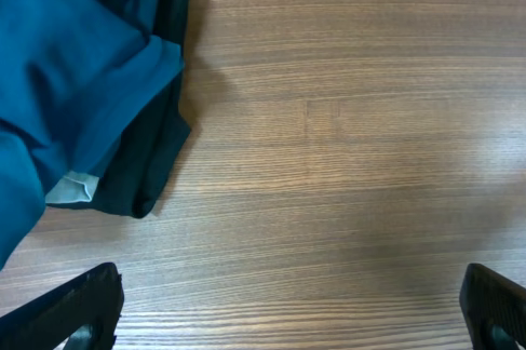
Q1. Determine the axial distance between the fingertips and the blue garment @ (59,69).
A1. 15.7 cm

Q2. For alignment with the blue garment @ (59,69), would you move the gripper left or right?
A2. left

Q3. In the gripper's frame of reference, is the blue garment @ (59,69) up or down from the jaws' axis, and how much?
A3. up: 2.3 cm

